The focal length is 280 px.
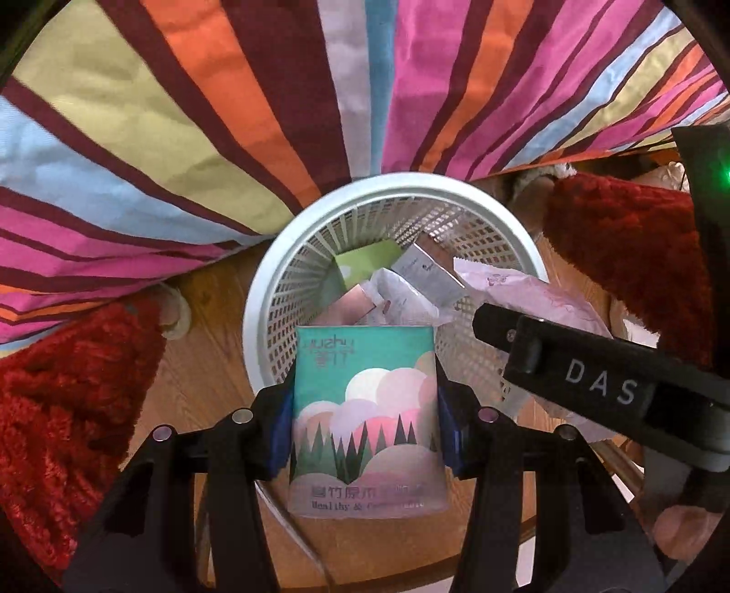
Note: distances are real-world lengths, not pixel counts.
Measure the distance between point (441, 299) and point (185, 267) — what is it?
0.263 metres

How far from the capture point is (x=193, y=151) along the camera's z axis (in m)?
0.079

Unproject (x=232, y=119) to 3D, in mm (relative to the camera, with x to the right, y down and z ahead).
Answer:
(-45, -60, 74)

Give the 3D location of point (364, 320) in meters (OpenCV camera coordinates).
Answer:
(0.000, 0.025, 0.287)

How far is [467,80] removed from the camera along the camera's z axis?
8.5cm

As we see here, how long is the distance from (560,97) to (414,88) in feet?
0.330

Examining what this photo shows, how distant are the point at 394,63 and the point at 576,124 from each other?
17.3cm

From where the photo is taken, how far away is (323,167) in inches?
5.55

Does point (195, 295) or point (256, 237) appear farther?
point (195, 295)

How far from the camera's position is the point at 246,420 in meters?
0.071

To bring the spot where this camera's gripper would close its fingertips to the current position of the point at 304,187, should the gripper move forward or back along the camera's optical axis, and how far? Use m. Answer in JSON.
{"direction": "forward", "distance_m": 0.032}

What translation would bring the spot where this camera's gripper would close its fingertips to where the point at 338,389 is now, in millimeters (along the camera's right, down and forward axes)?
(-8, -4, -41)

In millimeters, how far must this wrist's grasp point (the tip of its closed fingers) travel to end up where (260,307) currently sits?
89

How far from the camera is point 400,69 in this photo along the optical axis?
0.074 metres

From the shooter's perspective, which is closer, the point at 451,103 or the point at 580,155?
the point at 451,103

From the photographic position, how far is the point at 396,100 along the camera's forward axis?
93mm

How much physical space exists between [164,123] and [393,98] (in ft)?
0.277

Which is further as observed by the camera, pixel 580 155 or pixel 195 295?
pixel 195 295

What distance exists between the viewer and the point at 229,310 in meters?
0.404

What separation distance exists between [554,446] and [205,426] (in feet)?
1.780

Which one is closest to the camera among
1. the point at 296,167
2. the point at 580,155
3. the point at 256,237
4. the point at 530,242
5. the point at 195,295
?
the point at 296,167

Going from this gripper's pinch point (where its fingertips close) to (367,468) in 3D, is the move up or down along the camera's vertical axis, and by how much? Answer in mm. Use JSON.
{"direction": "down", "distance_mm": 18}

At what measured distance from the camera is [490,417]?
0.072 m

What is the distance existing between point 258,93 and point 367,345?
94mm

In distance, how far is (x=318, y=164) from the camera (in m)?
0.135

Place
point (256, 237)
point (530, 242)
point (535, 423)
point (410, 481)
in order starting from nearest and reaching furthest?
1. point (410, 481)
2. point (530, 242)
3. point (256, 237)
4. point (535, 423)

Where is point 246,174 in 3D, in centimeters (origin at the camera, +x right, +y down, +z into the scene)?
(-5.5, -5.7, 11.4)
